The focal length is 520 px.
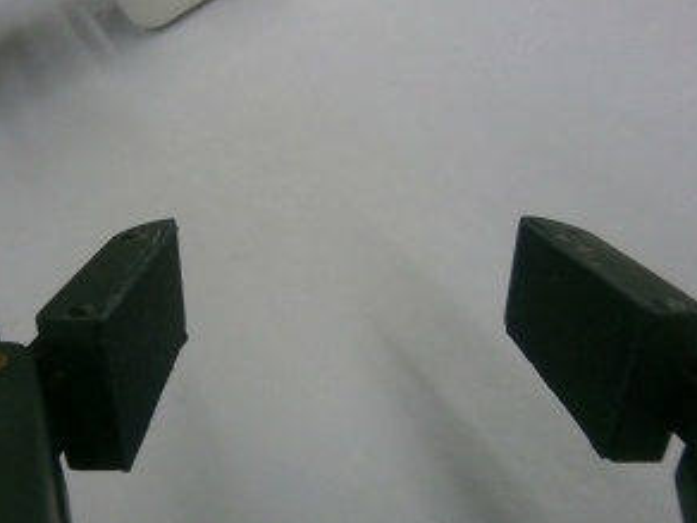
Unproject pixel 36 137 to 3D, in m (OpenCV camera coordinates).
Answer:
(-0.190, -0.076, 0.302)

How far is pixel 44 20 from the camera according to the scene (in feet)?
1.30

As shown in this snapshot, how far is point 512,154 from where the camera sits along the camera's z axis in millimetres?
208

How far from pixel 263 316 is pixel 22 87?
11.23 inches

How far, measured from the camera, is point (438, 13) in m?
0.27

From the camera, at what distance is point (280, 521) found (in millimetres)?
148

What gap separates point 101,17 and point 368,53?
23.1 centimetres

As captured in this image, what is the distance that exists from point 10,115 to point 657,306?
14.94 inches

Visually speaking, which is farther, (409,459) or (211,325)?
(211,325)

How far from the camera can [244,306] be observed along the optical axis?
0.20m

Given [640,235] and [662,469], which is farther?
[640,235]

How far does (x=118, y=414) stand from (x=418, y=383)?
0.356ft

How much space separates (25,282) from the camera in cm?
23.2

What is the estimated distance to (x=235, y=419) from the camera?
0.17 metres

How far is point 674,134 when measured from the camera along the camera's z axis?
0.643ft

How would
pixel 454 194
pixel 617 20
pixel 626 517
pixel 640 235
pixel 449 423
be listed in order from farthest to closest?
pixel 617 20, pixel 454 194, pixel 640 235, pixel 449 423, pixel 626 517

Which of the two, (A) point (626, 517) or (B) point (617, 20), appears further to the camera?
(B) point (617, 20)

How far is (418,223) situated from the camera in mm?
199

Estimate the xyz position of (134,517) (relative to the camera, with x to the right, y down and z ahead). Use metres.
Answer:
(-0.068, 0.081, 0.158)

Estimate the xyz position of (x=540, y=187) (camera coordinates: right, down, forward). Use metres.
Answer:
(0.070, -0.027, 0.196)

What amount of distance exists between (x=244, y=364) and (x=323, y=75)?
0.523 feet

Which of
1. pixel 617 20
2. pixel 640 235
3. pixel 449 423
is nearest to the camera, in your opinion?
pixel 449 423

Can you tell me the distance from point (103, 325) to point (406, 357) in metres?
0.12
